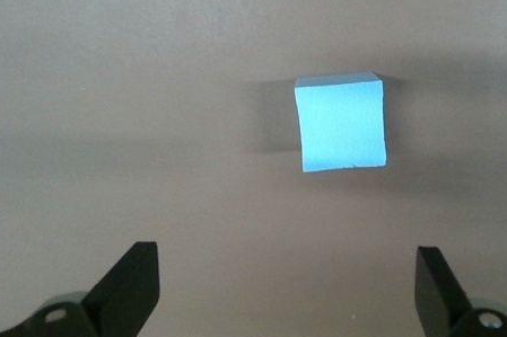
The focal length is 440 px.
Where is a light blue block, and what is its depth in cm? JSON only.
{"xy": [340, 107], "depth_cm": 29.5}
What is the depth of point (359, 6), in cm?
34.5
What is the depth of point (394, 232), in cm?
37.4
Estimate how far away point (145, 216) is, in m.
0.37
